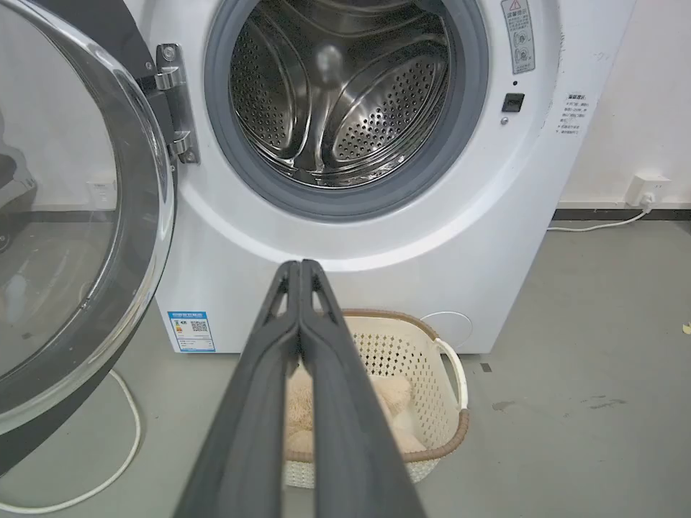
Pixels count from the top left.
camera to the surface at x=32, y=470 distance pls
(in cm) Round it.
That's 49 cm.
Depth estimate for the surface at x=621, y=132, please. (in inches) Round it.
41 in from the camera.
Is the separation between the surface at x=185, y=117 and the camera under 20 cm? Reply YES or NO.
NO.
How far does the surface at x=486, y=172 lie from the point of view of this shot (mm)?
The camera is 497 mm from the surface at x=486, y=172.
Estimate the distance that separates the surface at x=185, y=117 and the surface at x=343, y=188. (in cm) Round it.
approx 24 cm
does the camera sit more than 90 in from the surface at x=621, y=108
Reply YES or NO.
NO.
